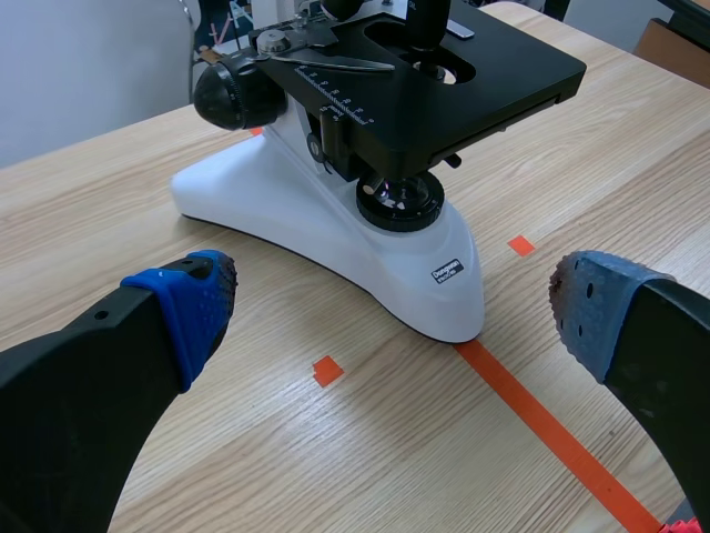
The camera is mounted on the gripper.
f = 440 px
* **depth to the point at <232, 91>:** 305 mm
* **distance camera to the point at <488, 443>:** 298 mm
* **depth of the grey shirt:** not in this picture
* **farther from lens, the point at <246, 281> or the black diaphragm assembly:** the point at <246, 281>
